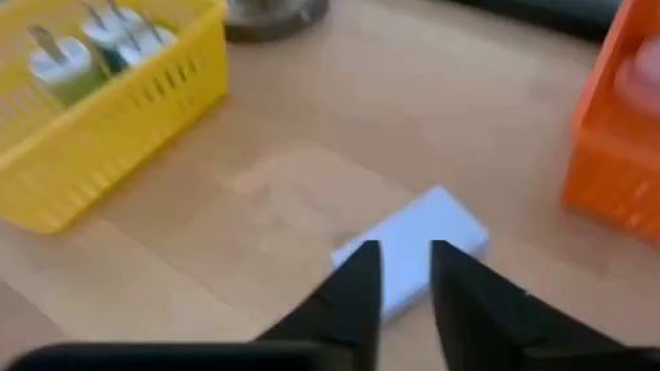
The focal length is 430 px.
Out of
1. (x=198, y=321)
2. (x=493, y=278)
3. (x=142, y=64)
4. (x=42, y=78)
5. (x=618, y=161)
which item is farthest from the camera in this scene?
(x=42, y=78)

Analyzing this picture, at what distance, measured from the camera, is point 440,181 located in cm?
22.3

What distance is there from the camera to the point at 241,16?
30.0 cm

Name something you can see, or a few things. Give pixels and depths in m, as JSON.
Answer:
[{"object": "pale blue-white block", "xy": [415, 251], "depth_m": 0.184}]

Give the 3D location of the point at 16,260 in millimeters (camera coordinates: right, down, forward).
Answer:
(-160, 38, 229)

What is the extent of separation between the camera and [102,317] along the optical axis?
203 millimetres

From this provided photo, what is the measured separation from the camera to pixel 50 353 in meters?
0.037

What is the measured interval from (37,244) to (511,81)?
0.286 m

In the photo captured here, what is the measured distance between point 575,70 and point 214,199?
0.776 feet

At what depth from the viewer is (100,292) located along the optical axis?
0.211m

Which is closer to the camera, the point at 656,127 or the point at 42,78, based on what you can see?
the point at 656,127

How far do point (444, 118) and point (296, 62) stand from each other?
11.3cm

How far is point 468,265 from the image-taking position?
87 millimetres

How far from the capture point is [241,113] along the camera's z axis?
0.273m

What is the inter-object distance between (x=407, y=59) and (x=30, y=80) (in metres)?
0.233

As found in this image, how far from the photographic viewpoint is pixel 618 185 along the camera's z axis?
168 mm

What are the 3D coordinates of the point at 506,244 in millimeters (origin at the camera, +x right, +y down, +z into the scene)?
(84, 28, 196)

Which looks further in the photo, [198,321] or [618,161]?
[198,321]
